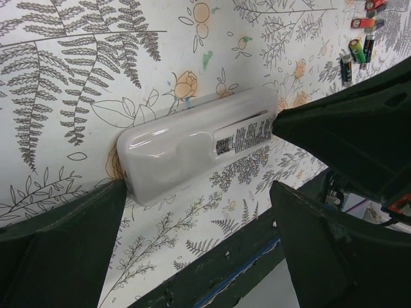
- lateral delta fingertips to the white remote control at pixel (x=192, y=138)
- Left 3 millimeters
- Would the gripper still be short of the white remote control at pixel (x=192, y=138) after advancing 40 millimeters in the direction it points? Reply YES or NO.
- NO
